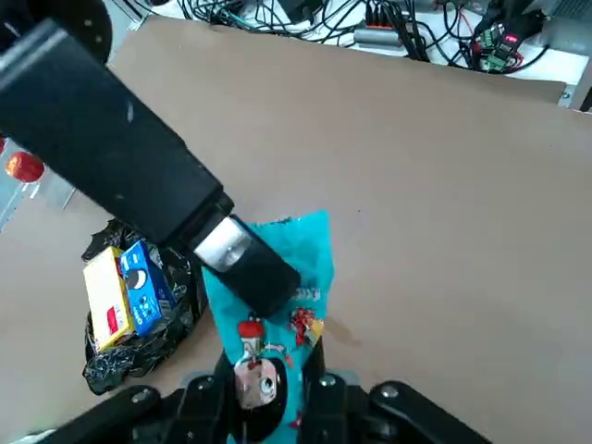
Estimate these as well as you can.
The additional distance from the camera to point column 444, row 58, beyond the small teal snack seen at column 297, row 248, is 49.0 cm.
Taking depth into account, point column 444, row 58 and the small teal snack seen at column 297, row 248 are 63.1 cm apart.
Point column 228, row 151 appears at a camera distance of 76.3 cm.
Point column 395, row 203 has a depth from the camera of 57.6 cm.
